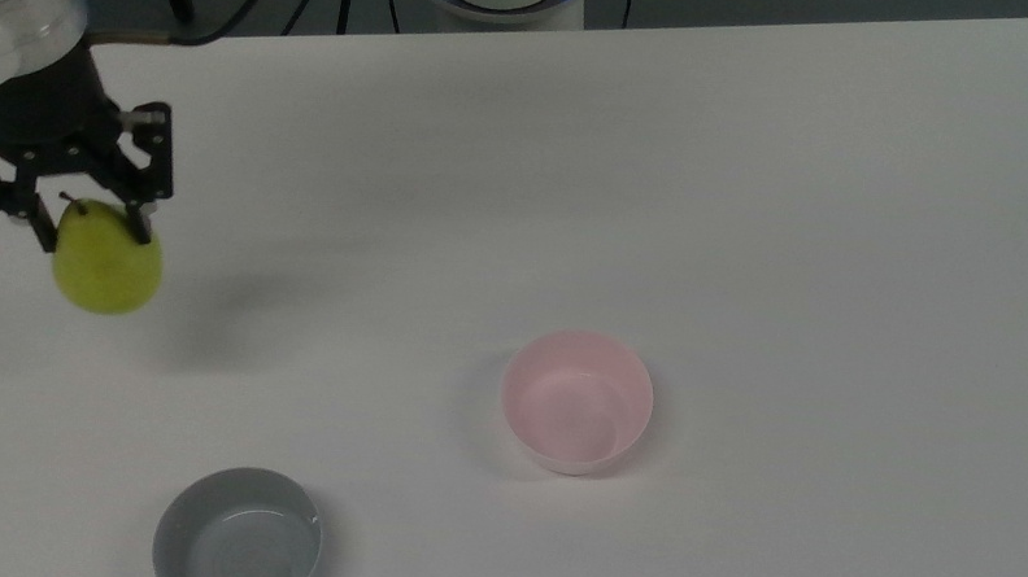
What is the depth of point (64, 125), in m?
0.66
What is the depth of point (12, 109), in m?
0.64
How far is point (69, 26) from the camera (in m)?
0.61
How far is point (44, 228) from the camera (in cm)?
76.1
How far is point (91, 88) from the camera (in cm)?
66.3
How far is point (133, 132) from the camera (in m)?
0.71
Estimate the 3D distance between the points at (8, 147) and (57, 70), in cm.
8.5
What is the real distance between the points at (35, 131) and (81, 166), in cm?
5.4
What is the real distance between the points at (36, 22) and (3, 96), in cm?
5.6
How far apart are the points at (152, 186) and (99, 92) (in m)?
0.08
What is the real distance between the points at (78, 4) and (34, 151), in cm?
10.8
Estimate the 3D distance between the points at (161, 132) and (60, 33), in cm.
10.0
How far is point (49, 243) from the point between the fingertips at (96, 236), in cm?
3.0
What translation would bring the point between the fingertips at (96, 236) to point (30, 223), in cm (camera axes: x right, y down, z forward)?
-2.6, -0.1, -3.8
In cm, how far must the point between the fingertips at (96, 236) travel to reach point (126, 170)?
6.2
